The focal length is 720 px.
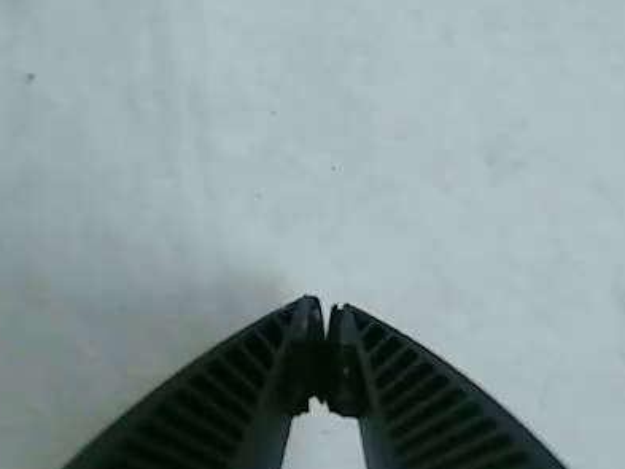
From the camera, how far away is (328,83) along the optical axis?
0.152m

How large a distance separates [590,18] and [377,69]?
2.28 inches

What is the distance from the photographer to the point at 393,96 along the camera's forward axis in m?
0.158

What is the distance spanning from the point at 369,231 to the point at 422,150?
0.022m

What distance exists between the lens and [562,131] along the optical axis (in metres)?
0.172

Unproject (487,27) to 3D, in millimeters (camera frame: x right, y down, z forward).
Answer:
(40, -48, 163)

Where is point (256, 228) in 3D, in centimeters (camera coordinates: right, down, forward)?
(-1.2, -0.1, 15.1)

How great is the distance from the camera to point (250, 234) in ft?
0.496

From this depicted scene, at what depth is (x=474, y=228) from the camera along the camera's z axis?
168 mm

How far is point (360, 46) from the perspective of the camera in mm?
154

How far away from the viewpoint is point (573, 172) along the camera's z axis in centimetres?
17.4

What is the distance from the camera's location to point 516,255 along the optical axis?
0.172 m

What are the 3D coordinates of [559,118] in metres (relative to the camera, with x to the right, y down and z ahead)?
(0.060, -0.028, 0.171)

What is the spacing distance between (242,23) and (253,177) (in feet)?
0.103

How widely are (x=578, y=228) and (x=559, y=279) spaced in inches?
0.53

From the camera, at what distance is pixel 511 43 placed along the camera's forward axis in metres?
0.165

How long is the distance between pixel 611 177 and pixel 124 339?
0.399ft

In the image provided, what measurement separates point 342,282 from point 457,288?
2.9cm
